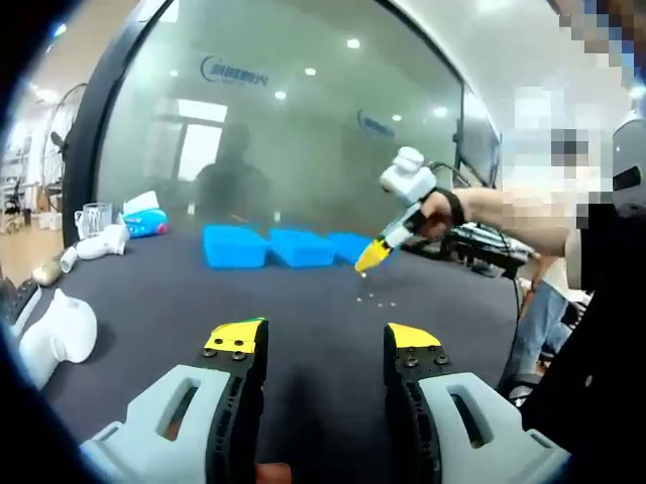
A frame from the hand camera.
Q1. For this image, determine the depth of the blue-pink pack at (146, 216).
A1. The blue-pink pack at (146, 216) sits 39.2 cm from the camera.

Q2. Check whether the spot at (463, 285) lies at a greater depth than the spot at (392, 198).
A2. no

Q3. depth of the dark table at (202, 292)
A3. From the lens, the dark table at (202, 292) is about 25.5 cm away.

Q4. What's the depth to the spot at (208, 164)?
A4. From the lens, the spot at (208, 164) is about 54.2 cm away.

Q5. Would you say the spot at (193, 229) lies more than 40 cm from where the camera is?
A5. yes

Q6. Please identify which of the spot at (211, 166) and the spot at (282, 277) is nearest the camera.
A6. Comparing the spot at (211, 166) and the spot at (282, 277), the smaller distance from the camera belongs to the spot at (282, 277).

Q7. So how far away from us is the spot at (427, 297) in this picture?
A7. From the lens, the spot at (427, 297) is about 37.2 cm away.

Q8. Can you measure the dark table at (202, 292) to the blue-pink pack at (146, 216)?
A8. A straight line from the dark table at (202, 292) to the blue-pink pack at (146, 216) would be 33.7 cm long.

